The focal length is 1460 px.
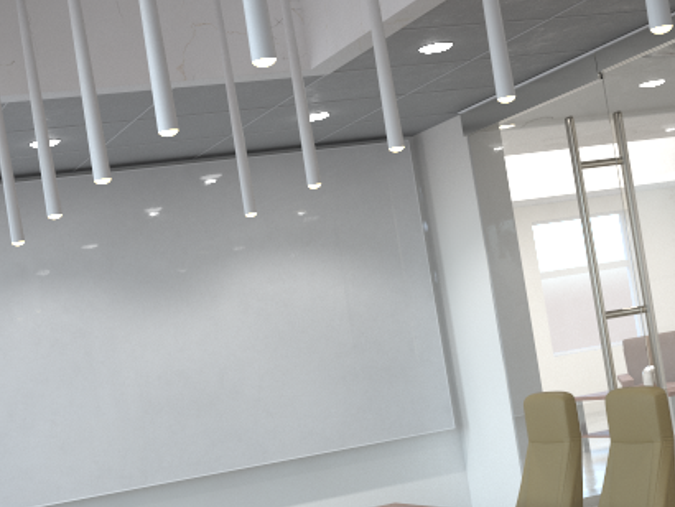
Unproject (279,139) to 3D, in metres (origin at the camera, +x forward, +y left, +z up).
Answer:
(11.57, 0.46, 0.90)

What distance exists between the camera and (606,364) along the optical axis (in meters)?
9.89

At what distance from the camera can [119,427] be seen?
36.7 ft

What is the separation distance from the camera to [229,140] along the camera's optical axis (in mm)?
11242

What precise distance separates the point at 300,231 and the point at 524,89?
2275mm

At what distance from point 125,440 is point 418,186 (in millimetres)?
3408

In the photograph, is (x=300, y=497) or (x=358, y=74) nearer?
(x=358, y=74)

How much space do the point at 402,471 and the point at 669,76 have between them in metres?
4.49

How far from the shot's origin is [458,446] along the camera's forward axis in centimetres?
1249

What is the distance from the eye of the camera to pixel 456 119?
469 inches

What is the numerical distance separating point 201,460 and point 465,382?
2.40 metres

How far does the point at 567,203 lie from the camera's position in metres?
10.5

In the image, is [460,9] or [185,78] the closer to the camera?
[460,9]

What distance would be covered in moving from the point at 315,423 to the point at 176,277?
1642 mm

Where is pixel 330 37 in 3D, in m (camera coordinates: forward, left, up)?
(8.56, 0.04, 1.25)

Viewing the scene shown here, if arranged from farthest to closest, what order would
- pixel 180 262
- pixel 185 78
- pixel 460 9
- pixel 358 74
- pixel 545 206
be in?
1. pixel 180 262
2. pixel 545 206
3. pixel 358 74
4. pixel 185 78
5. pixel 460 9

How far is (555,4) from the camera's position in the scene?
8.24m

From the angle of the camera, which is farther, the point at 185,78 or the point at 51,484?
the point at 51,484

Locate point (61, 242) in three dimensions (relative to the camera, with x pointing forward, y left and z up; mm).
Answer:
(11207, 2121, 81)

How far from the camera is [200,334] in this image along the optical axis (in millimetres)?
11533

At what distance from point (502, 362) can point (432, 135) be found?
2.04 meters

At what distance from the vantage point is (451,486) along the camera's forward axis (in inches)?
489

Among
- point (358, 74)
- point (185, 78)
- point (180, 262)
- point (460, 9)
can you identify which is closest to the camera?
point (460, 9)
